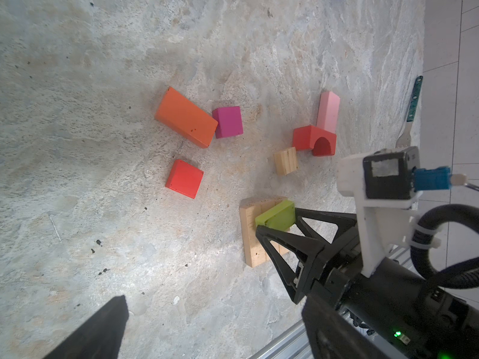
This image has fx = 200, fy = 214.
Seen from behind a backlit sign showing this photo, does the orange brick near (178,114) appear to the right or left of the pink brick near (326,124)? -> right
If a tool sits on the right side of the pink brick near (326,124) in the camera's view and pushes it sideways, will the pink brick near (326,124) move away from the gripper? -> no
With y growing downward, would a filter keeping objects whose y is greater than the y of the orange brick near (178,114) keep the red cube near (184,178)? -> yes
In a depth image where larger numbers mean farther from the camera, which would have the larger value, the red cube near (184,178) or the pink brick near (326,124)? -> the pink brick
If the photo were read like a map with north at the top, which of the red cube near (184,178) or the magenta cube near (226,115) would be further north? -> the magenta cube
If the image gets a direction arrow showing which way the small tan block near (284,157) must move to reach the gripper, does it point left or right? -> left
